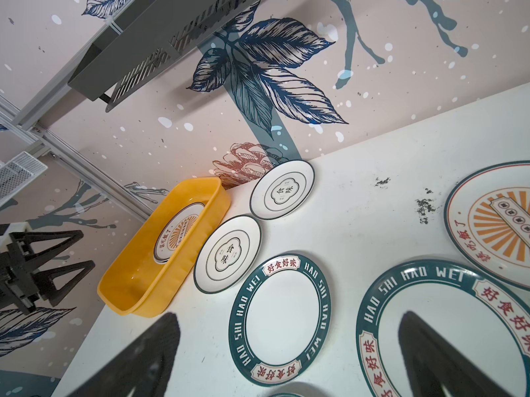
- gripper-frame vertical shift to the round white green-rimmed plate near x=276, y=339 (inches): 9.7 down
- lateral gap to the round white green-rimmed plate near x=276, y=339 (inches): 0.7 to the left
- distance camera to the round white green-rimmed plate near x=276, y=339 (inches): 13.2
